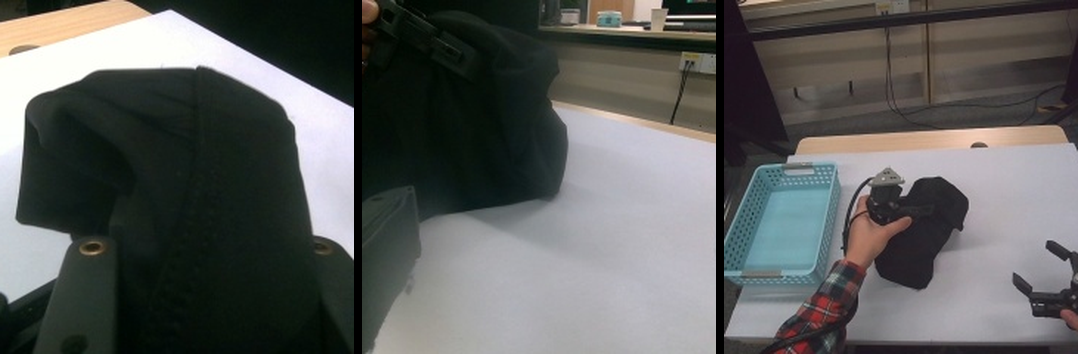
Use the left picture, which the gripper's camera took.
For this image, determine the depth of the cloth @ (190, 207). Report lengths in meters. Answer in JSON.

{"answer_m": 0.069}

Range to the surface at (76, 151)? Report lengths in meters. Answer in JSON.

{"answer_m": 0.109}

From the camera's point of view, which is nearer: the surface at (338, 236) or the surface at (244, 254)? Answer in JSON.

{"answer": "surface at (244, 254)"}

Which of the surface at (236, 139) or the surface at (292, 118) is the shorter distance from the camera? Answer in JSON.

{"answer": "surface at (236, 139)"}

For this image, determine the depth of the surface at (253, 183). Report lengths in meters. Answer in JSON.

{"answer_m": 0.075}

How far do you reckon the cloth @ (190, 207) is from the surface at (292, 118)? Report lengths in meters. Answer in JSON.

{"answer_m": 0.349}

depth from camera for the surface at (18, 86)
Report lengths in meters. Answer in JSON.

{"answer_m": 0.291}

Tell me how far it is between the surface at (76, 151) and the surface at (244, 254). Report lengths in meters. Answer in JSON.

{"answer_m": 0.070}

